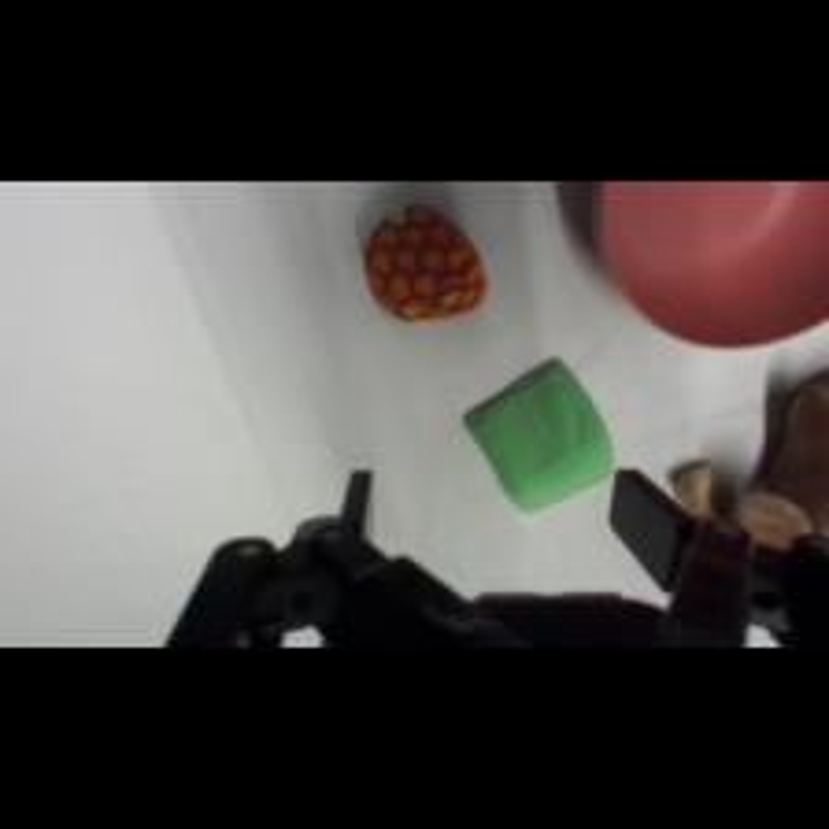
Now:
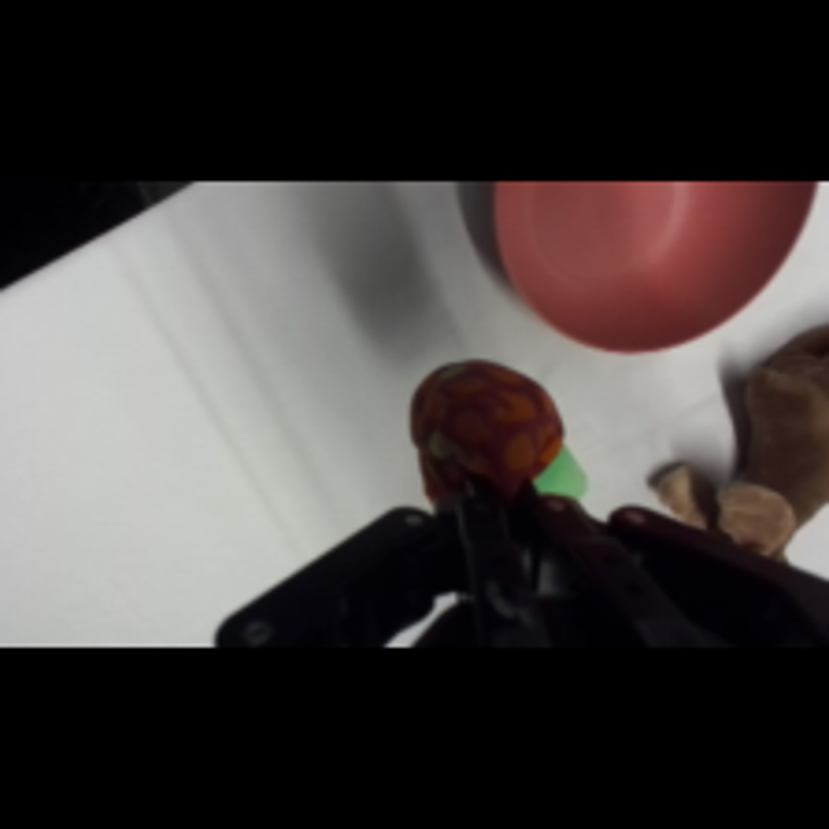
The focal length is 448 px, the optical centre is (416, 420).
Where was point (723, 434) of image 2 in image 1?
[753, 442]
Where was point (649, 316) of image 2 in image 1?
[723, 312]
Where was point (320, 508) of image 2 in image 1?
[345, 447]
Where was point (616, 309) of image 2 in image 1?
[690, 298]
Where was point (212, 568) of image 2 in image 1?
[227, 486]
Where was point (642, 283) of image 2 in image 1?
[721, 275]
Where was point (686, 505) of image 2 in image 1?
[702, 504]
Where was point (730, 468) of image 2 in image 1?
[750, 475]
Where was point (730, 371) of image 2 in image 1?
[777, 382]
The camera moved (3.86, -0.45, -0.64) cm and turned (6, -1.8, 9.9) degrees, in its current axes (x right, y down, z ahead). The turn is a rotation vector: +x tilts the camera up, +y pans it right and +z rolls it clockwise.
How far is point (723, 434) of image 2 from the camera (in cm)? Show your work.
Same point in image 1: (753, 442)
Lens distortion: small
With the camera's turn undone = (753, 442) rotated by (-6, 1.8, -9.9) degrees = (780, 429)
Parallax in x = 780 − 723 = 57 px
Pixels from centre = 780 − 416 = 364 px
Depth = (focal length × move right − pixels from centre × move ahead) / parallax = (448 × 3.86 − 364 × (-0.64)) / 57 = (1729.28 − (-232.96)) / 57 = 1962.24 / 57 = 34.4 cm
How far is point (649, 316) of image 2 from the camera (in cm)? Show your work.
Same point in image 1: (723, 312)
Lens distortion: small
With the camera's turn undone = (723, 312) rotated by (-6, 1.8, -9.9) degrees = (717, 307)
Parallax in x = 717 − 649 = 68 px
Pixels from centre = 717 − 416 = 301 px
Depth = (focal length × move right − pixels from centre × move ahead) / parallax = (448 × 3.86 − 301 × (-0.64)) / 68 = (1729.28 − (-192.64)) / 68 = 1921.92 / 68 = 28.3 cm
